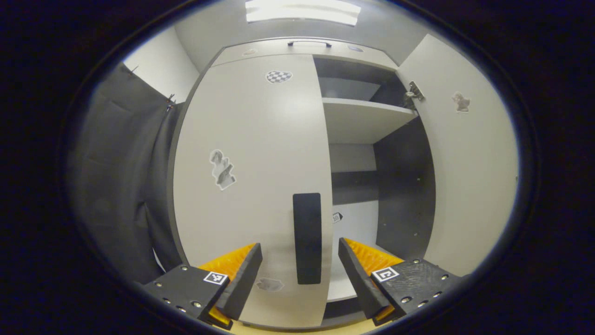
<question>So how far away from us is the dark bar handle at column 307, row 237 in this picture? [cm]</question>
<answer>15.0 centimeters</answer>
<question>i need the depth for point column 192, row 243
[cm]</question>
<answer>17.7 centimeters</answer>
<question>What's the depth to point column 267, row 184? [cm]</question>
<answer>19.6 centimeters</answer>
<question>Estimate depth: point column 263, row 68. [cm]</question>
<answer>23.7 centimeters</answer>
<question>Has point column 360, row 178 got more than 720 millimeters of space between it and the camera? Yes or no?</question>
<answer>No</answer>
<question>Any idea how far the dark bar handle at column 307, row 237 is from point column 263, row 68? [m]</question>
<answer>0.347 meters</answer>
